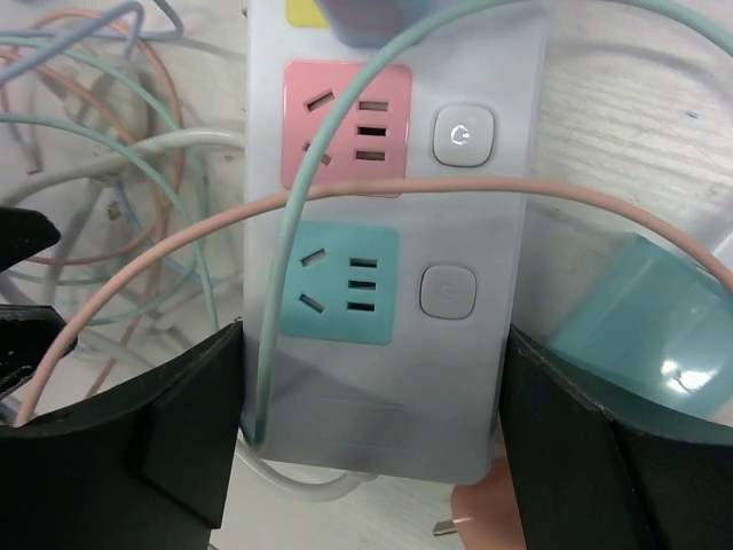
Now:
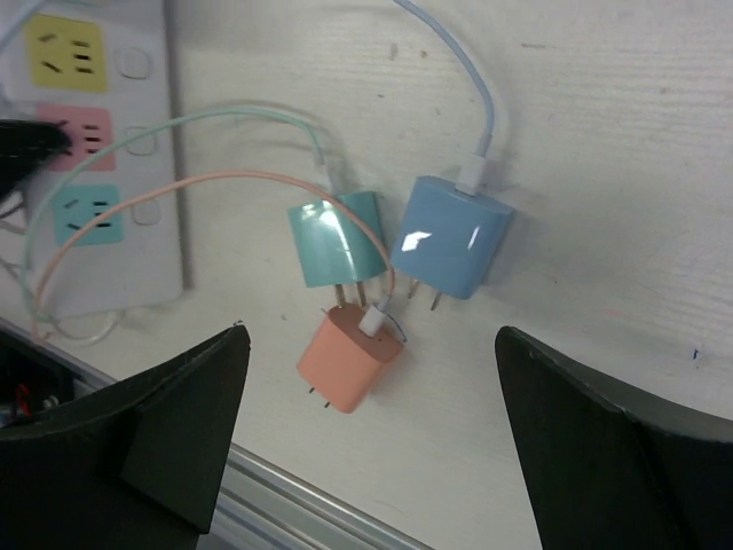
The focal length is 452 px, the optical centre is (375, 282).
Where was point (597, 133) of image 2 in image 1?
out of view
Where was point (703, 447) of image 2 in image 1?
on the gripper
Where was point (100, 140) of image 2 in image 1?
moved
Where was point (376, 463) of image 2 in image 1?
out of view
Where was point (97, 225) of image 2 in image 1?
moved
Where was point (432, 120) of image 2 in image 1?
out of view
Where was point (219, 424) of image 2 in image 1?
on the gripper
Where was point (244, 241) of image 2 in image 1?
hidden
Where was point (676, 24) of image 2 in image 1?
out of view
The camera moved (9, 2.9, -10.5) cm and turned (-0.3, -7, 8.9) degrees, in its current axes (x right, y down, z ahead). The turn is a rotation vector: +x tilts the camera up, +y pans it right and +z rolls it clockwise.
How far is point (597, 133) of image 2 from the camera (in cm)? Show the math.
In image 1: out of view, so can't triangulate
Estimated depth ~ 17.8 cm
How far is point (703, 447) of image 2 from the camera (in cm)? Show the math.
In image 1: it moves with the camera, so can't triangulate
Estimated depth ~ 5.5 cm
